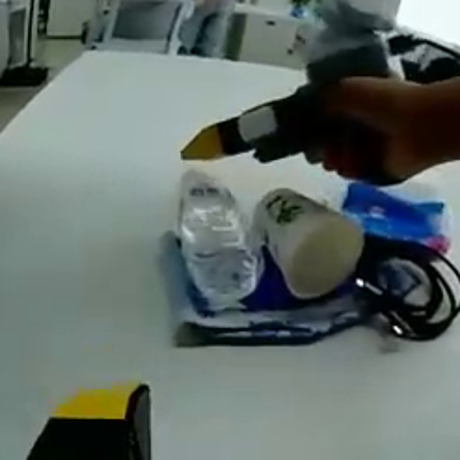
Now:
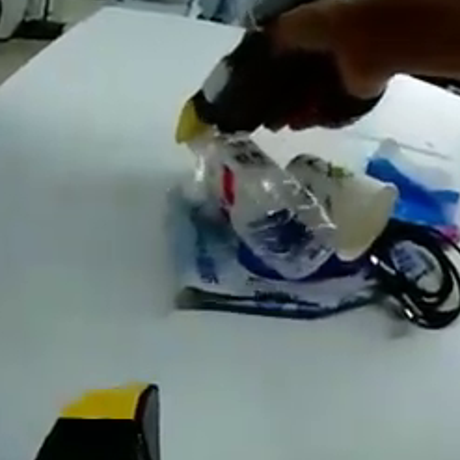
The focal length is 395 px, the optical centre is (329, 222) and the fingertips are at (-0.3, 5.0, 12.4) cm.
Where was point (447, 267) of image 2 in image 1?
[436, 278]
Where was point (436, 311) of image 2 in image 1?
[426, 324]
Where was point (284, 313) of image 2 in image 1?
[278, 341]
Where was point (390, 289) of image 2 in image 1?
[378, 308]
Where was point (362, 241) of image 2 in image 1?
[345, 265]
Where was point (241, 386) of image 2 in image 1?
[241, 412]
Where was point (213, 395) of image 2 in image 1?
[212, 423]
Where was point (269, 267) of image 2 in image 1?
[260, 298]
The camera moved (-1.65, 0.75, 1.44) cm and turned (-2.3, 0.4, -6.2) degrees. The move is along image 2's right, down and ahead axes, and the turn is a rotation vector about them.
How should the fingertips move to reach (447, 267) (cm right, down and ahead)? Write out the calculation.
In image 1: (436, 278)
Lens distortion: too large to triangulate
Estimated depth ≈ 36.6 cm
Right of the camera ≈ 11.4 cm
Down from the camera ≈ 4.3 cm
From the fingertips = (right, down, depth) − fingertips = (11.4, 4.3, 36.6) − (-0.3, 5.0, 12.4) = (11.7, -0.7, 24.2) cm
Is that point where the fingertips would close? no
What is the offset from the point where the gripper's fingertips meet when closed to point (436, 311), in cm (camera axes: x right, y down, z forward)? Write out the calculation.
In image 1: (426, 324)
Lens distortion: small
Without the rotation = (426, 324) rotated by (2.3, -0.4, 6.2) degrees = (412, 317)
Shift in x = 412 − 436 = -24 px
Pixels from centre = 412 − 329 = 83 px
Depth = (focal length × move right − pixels from centre × move ahead) ÷ shift = (395 × (-1.65) − 83 × 1.44) ÷ (-24) = (-651.75 − 119.52) ÷ (-24) = -771.27 ÷ (-24) = 32.1 cm
Right of the camera ≈ 9.2 cm
Down from the camera ≈ 7.6 cm
From the fingertips = (right, down, depth) − fingertips = (9.2, 7.6, 32.1) − (-0.3, 5.0, 12.4) = (9.5, 2.6, 19.7) cm
Is that point where the fingertips would close? no
